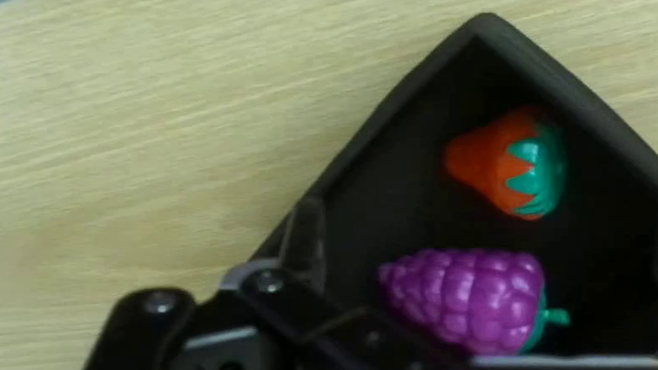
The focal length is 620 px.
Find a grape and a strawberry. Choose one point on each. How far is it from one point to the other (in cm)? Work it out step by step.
Grape: pixel (463, 298), depth: about 26.0 cm
Strawberry: pixel (502, 165), depth: about 24.7 cm
Offset across the image: about 5.8 cm
Depth offset = 26.0 - 24.7 = 1.3 cm
Total distance = sqrt(offset across the image^2 + depth offset^2) = sqrt(5.8^2 + 1.3^2) = 5.9 cm
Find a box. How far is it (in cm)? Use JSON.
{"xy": [572, 103], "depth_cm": 23.1}
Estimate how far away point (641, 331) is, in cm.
27.1
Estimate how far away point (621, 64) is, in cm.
26.7
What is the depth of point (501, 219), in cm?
29.0
